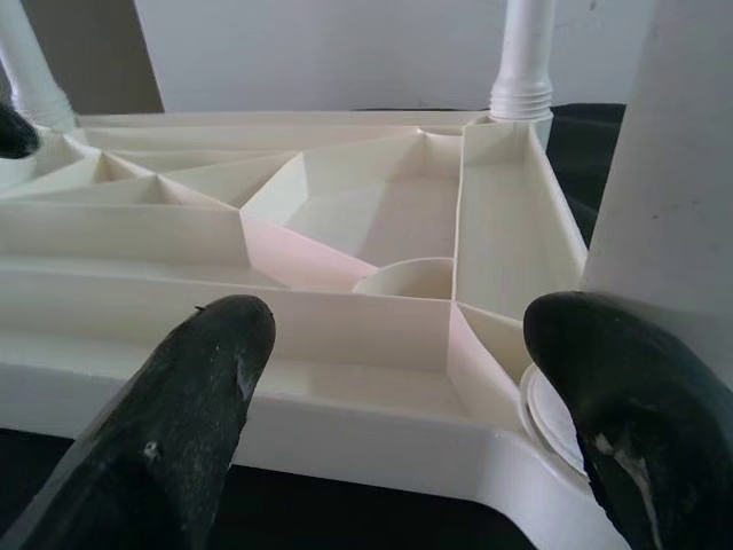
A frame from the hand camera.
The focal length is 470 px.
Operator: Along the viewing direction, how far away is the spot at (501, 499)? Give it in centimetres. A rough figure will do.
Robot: 12 centimetres
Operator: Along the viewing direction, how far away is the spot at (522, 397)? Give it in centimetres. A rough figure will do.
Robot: 11 centimetres
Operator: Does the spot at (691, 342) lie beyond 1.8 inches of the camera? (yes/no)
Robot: yes
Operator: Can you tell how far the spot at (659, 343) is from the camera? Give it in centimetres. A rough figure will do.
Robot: 7 centimetres
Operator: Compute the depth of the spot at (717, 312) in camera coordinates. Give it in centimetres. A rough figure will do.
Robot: 8 centimetres
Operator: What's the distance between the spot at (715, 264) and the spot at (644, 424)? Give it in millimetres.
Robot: 31 millimetres
